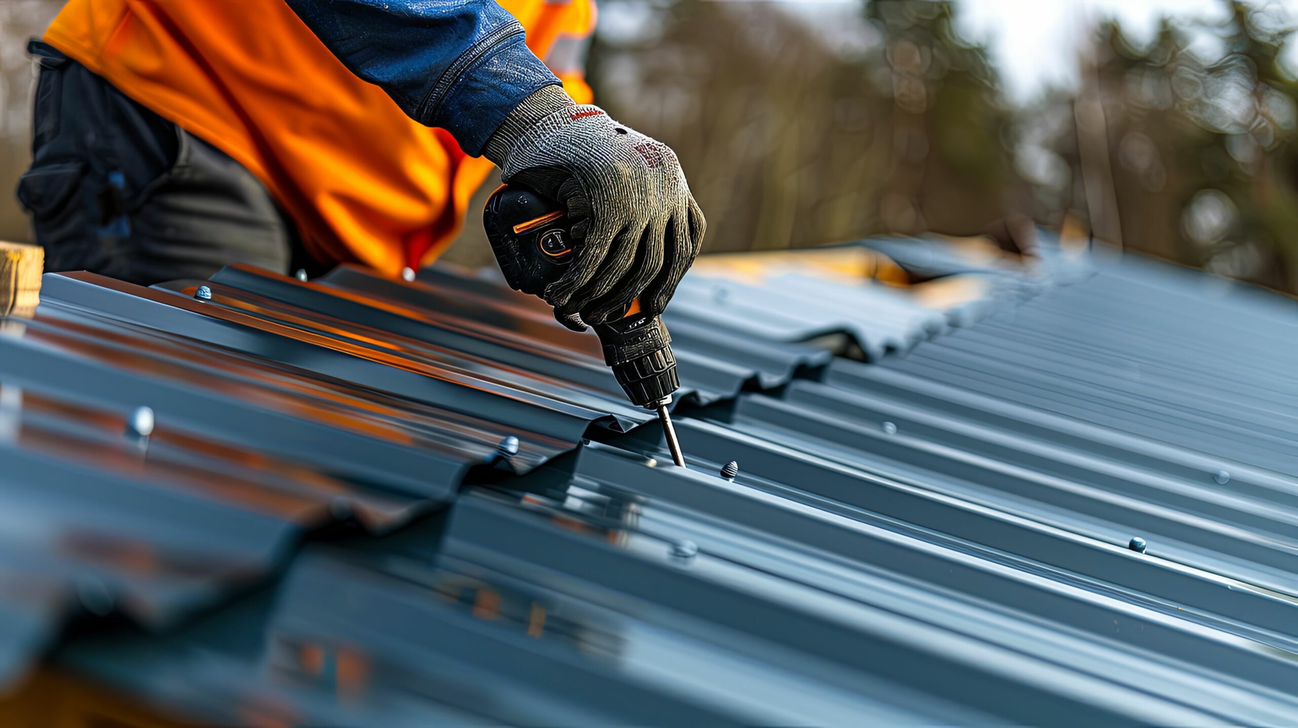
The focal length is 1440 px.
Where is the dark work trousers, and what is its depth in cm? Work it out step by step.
Location: (140, 188)
Opposite edges: (34, 129), (314, 269)
Size in pixels = sqrt((314 - 34)**2 + (269 - 129)**2) = 313 px
Physical size ~ 30.7 cm
Depth = focal length * physical size / size in pixels = 1440 * 30.7 / 313 = 141.2 cm
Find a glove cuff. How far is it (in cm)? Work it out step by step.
Location: (526, 119)
Opposite edges: (484, 156), (562, 87)
Size in pixels = sqrt((562 - 484)**2 + (156 - 87)**2) = 104 px
Physical size ~ 7.9 cm
Depth = focal length * physical size / size in pixels = 1440 * 7.9 / 104 = 109.4 cm
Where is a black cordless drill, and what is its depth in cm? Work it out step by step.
Location: (545, 260)
Opposite edges: (494, 192), (683, 465)
Size in pixels = sqrt((683 - 494)**2 + (465 - 192)**2) = 332 px
Physical size ~ 24.4 cm
Depth = focal length * physical size / size in pixels = 1440 * 24.4 / 332 = 105.8 cm
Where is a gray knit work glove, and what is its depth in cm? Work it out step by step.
Location: (603, 205)
Opposite edges: (535, 94), (665, 306)
Size in pixels = sqrt((665 - 535)**2 + (306 - 94)**2) = 249 px
Physical size ~ 18.3 cm
Depth = focal length * physical size / size in pixels = 1440 * 18.3 / 249 = 105.8 cm
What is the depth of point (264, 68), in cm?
136.2
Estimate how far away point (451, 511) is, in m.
0.860
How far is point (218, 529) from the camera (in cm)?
74.0
